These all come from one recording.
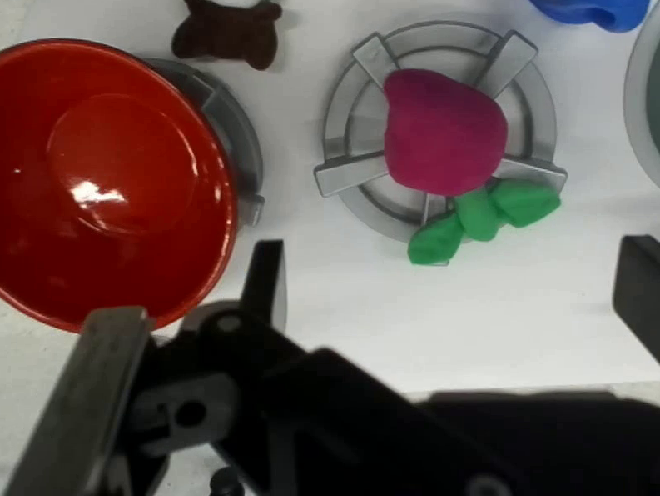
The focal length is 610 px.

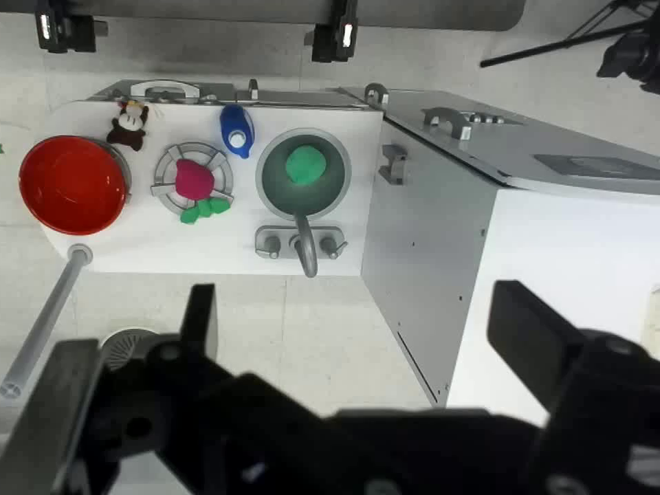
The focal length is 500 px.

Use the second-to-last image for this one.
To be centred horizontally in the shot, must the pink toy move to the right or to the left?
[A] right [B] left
B
